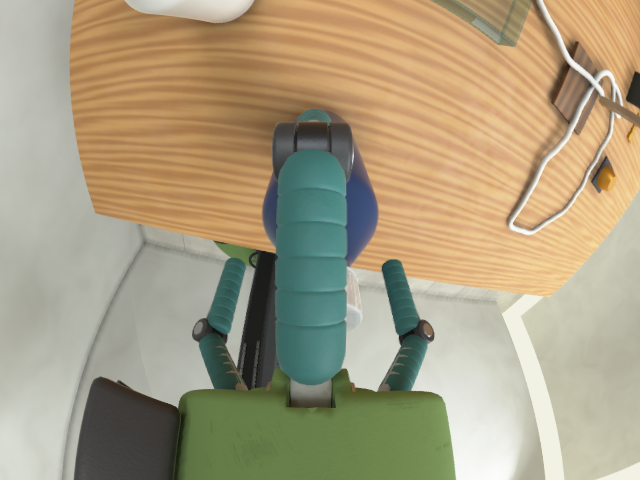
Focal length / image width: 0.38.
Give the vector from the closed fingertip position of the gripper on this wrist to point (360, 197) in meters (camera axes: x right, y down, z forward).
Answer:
(0.026, -0.017, -0.002)

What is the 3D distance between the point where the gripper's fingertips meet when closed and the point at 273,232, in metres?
0.02

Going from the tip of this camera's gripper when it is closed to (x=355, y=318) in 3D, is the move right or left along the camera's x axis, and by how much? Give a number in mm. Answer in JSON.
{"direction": "right", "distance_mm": 19}

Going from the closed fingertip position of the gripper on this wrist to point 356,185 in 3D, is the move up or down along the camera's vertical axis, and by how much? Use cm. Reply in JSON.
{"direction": "up", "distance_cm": 2.4}

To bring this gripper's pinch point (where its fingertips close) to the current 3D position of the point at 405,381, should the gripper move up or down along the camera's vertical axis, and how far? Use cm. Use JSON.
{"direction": "down", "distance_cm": 6.5}

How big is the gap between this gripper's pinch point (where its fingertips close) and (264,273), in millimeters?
797

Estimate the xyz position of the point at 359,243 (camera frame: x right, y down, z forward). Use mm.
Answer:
(22, 2, 132)

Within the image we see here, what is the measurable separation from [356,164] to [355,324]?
9.7cm

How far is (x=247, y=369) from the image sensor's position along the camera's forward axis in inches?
24.65

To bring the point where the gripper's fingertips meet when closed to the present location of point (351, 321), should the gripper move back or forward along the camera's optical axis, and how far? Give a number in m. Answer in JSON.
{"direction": "back", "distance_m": 0.030}

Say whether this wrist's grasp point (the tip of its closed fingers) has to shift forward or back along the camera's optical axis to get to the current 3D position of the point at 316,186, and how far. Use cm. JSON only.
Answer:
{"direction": "back", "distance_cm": 9.0}

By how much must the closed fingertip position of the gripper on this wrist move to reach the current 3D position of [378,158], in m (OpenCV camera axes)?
(0.074, -0.093, 0.146)

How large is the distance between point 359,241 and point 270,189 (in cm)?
6.0

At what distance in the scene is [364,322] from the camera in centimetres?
143.2

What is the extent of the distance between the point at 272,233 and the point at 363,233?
5.2 cm

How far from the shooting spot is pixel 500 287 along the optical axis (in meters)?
0.49

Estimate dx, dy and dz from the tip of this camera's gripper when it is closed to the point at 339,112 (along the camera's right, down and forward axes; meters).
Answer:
(0.025, -0.133, 0.108)

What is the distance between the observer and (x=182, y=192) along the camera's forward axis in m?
0.30

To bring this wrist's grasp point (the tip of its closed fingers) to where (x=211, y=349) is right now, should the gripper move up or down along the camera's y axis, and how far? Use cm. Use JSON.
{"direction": "down", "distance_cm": 5.8}

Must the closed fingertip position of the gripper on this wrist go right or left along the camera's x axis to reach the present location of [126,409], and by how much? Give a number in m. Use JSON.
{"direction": "left", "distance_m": 0.036}
